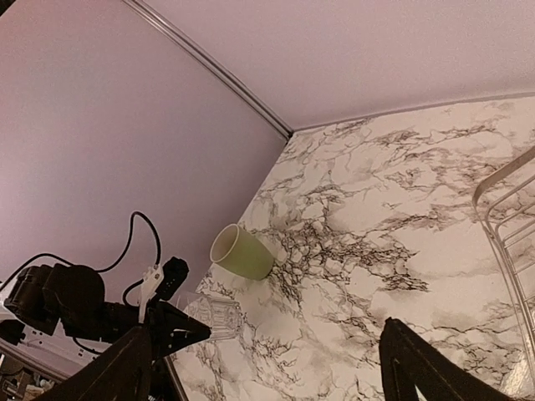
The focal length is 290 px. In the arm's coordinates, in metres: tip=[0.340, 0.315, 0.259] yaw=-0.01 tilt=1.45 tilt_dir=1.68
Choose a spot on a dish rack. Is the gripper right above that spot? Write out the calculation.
Dish rack: pixel (504, 196)
Spot straight below the gripper: (440, 397)
Gap right in the image ≈ 0.171 m
Gap up in the image ≈ 0.166 m
Image right, in the arm's axes = (cos(yaw), sin(yaw)) = (cos(-0.01), sin(-0.01)) = (1.000, -0.010)
Image up, in the arm's axes = (-sin(yaw), cos(yaw)) = (0.010, 1.000)
Move = gap right * image right + gap up * image up = 0.171 * (1.000, -0.010) + 0.166 * (0.010, 1.000) = (0.173, 0.164) m
Target = tip + move = (0.340, 0.315) + (0.173, 0.164) = (0.513, 0.479) m
Distance to move = sqrt(0.173^2 + 0.164^2) = 0.238 m
Lined up (within 0.02 m)? 0.238 >= 0.02, so no
